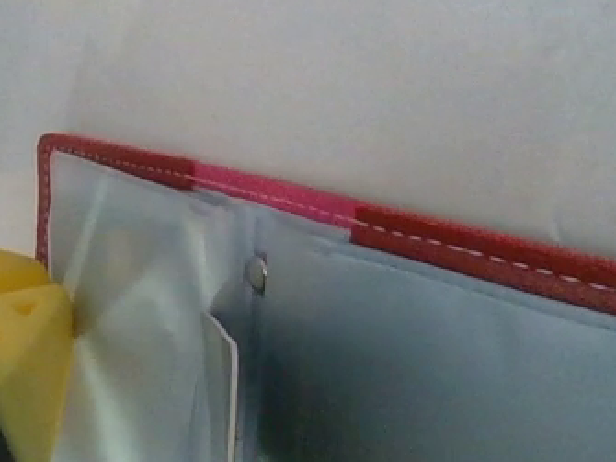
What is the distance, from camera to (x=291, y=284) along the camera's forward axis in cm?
11.6

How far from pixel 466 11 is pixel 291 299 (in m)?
0.049

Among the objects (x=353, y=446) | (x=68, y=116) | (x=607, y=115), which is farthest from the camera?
(x=68, y=116)

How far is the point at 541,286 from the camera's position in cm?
9.1

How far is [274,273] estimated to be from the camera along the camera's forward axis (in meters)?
0.118

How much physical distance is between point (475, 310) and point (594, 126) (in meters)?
0.027

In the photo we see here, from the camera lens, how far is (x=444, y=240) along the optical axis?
3.93 inches

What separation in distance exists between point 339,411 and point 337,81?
0.164 ft

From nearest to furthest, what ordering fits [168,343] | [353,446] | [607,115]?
[607,115]
[353,446]
[168,343]

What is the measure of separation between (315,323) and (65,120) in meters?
0.092

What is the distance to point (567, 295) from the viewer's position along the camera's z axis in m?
0.089

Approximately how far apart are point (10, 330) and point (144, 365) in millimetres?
27

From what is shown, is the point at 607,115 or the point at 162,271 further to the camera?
the point at 162,271

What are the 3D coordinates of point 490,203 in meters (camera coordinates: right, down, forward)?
(0.023, -0.003, 0.096)

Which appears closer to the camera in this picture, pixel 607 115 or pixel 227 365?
pixel 607 115

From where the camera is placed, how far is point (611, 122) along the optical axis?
0.085 meters

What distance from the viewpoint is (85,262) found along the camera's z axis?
0.509 ft

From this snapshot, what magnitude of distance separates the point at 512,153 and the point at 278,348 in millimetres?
48

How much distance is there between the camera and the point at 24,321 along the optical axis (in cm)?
13.6

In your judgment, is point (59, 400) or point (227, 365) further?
point (59, 400)

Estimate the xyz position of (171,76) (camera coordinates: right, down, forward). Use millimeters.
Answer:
(-26, -30, 140)

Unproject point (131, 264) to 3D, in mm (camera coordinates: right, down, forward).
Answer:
(-36, 7, 143)

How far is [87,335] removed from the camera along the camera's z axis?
157mm
